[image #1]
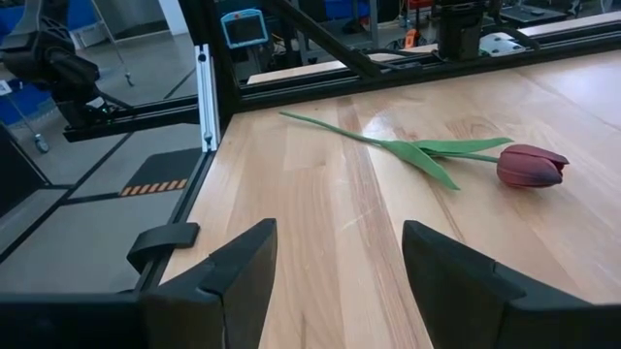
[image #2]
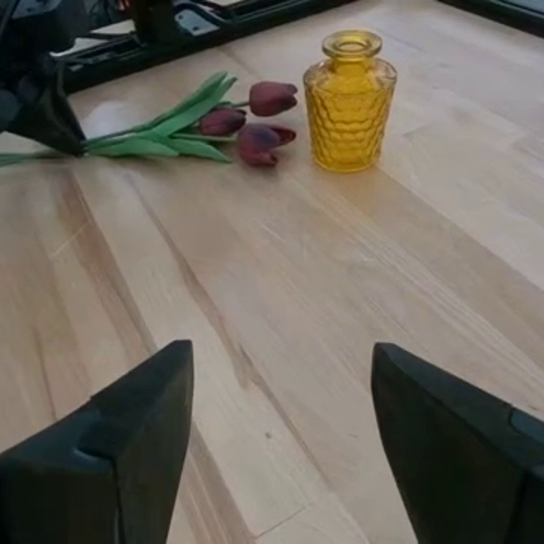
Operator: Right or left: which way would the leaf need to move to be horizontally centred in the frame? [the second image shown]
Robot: Right.
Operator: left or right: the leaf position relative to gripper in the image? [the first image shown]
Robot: Right.
